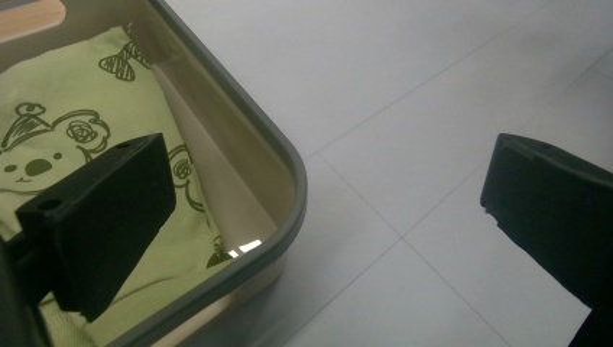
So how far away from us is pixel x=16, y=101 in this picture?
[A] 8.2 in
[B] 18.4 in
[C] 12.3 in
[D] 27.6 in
[A] 8.2 in

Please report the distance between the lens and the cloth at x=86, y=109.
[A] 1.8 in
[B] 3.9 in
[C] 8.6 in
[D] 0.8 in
[C] 8.6 in

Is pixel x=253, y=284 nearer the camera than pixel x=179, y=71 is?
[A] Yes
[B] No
[A] Yes

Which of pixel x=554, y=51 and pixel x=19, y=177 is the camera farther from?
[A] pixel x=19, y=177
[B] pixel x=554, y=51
[B] pixel x=554, y=51

